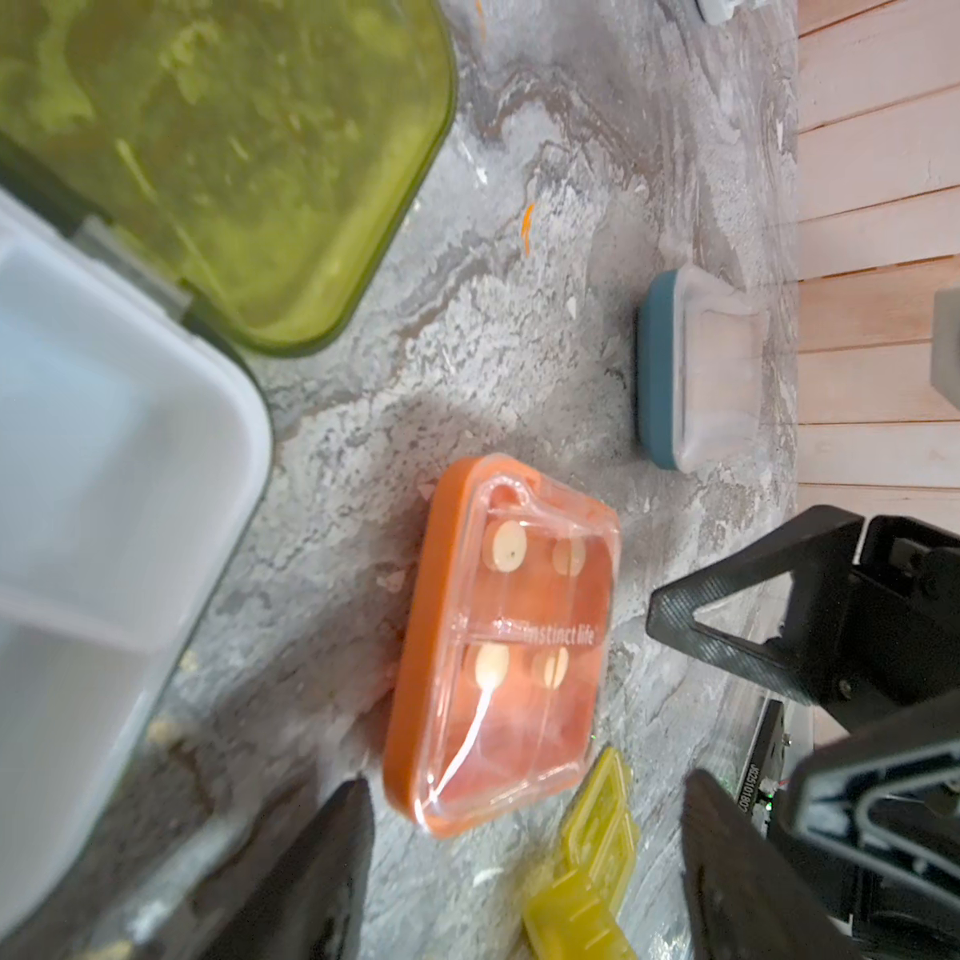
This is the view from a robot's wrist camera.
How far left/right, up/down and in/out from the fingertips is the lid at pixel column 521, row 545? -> 0.0in left, 1.1in up and 1.4in forward
